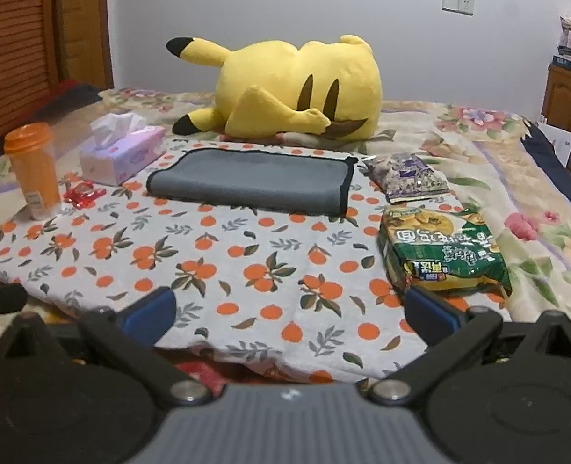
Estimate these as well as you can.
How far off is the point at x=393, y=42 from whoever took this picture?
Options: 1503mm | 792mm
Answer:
1503mm
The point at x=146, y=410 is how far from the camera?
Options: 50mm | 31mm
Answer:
50mm
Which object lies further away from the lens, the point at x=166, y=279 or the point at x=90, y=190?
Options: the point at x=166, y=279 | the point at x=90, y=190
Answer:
the point at x=90, y=190
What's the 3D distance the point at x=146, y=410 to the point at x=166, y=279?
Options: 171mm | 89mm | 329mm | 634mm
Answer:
329mm
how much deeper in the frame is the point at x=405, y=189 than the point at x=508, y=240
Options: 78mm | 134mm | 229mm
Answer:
78mm
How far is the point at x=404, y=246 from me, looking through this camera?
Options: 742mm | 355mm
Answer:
355mm
